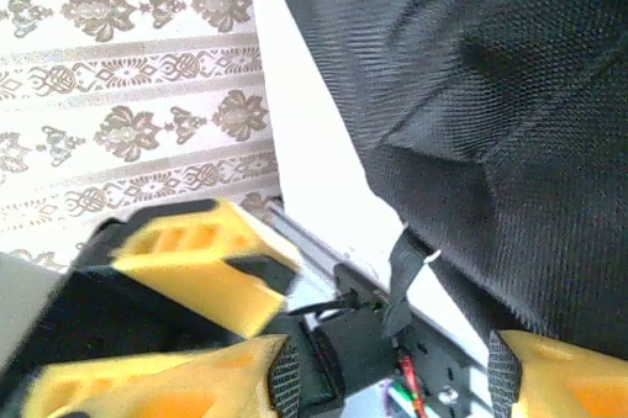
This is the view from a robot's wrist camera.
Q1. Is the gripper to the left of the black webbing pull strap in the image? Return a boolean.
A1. True

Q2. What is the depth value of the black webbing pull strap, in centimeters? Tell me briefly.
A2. Its depth is about 39.4 cm.

